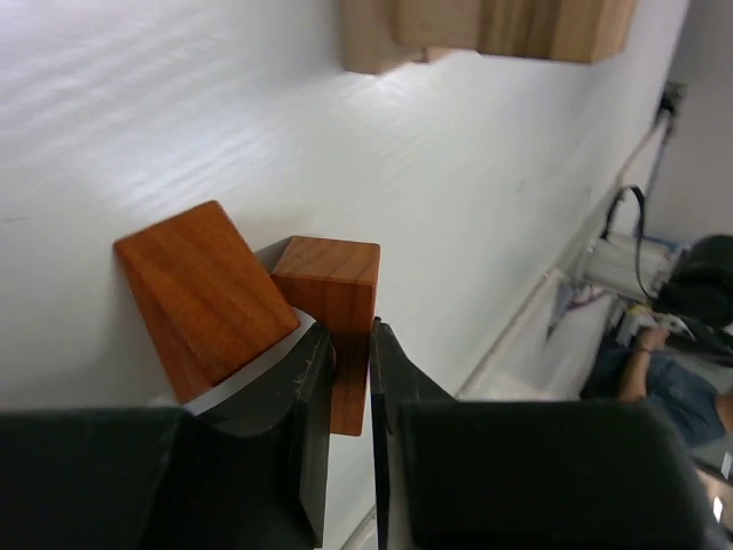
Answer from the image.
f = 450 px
The point at (665,146) appears at a camera distance of 795 mm.
Along the camera's viewing axis, the point at (549,383) is 664 mm out.
Measured from the camera, the point at (522,193) is 312 mm away.
